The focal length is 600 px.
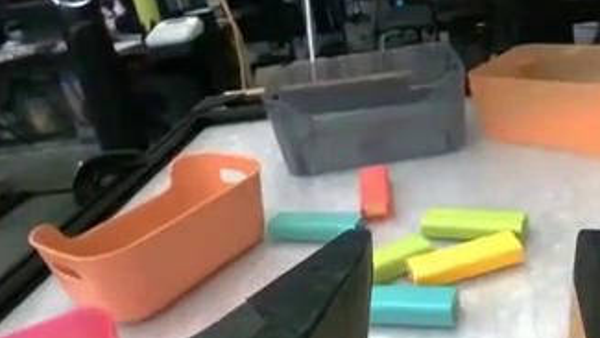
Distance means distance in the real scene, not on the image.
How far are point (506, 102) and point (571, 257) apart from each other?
0.718 ft

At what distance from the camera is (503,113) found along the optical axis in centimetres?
55.6

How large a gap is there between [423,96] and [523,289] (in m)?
0.255

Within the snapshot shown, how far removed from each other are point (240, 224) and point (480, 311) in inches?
7.69

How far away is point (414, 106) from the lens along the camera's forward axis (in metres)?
0.548

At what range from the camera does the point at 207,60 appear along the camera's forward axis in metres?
2.238

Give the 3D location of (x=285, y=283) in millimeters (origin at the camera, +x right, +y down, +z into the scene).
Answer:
(-2, 16, 84)

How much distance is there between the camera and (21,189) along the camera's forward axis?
3.285 meters

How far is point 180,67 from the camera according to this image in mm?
2241

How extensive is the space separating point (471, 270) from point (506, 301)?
3.6 cm

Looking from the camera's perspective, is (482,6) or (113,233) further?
(482,6)

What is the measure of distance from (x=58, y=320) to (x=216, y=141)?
17.53 inches

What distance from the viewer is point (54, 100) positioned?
3399 millimetres

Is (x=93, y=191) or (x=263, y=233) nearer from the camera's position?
(x=263, y=233)

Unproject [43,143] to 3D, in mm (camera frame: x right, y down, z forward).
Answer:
(-1394, -146, 3578)

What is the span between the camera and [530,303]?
33.7 cm

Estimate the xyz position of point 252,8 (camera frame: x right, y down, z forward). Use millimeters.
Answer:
(-254, -894, 3398)

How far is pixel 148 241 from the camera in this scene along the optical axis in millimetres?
407

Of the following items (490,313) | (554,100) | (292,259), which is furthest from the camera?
(554,100)

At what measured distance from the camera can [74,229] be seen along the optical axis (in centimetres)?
56.0

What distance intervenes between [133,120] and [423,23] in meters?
1.454

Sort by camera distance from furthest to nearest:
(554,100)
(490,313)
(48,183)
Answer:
(48,183) → (554,100) → (490,313)

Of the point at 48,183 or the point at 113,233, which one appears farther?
the point at 48,183
